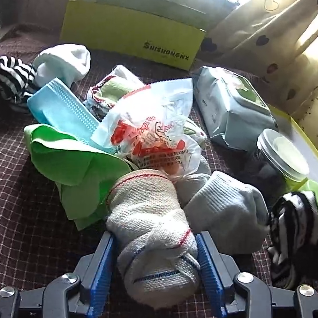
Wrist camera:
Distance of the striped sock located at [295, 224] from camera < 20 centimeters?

yes

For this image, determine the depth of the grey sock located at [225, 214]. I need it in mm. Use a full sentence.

The grey sock located at [225, 214] has a depth from the camera of 136 millimeters.

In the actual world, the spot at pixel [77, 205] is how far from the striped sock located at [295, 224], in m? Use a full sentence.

The straight-line distance between the spot at pixel [77, 205] and the striped sock located at [295, 224] is 0.136 meters.

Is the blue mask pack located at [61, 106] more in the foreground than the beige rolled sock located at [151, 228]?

no

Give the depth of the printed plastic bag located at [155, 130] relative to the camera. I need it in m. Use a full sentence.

The printed plastic bag located at [155, 130] lies at roughly 0.146 meters from the camera.

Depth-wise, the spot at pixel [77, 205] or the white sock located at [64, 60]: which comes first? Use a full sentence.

When the spot at pixel [77, 205] and the white sock located at [64, 60] are compared by distance to the camera, the closer is the spot at pixel [77, 205].

